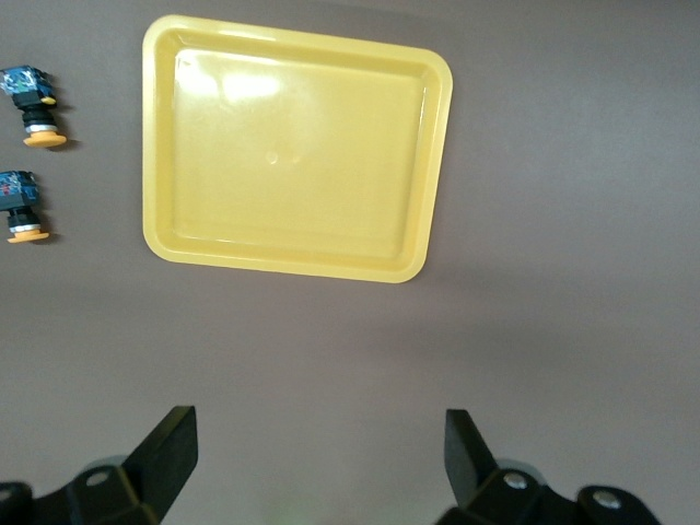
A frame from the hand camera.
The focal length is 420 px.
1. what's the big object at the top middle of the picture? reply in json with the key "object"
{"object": "yellow tray"}
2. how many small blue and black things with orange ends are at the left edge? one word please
two
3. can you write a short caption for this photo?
an empty tray lies on a plain grey surface, with black gripper parts poking in along the bottom.
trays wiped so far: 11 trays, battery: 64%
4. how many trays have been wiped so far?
11 trays have been wiped so far.
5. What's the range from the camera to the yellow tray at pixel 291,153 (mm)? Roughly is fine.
It's 500 mm away.
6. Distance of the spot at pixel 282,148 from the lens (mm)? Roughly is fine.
Roughly 498 mm.
